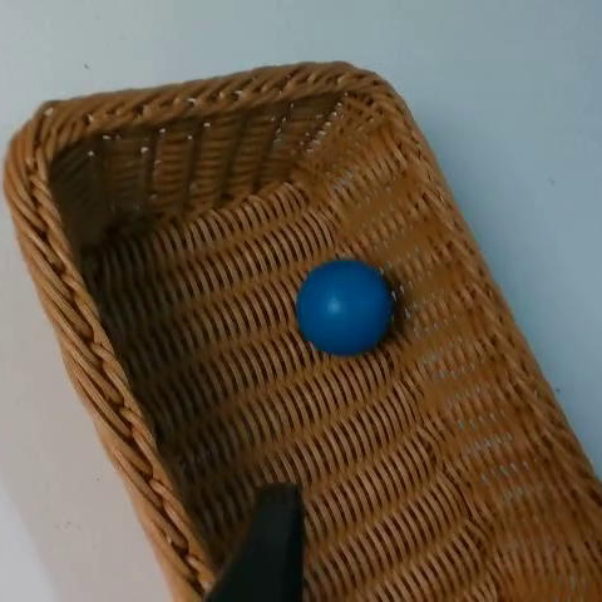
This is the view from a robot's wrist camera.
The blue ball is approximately 5 cm in width.
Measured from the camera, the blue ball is 36 cm away.
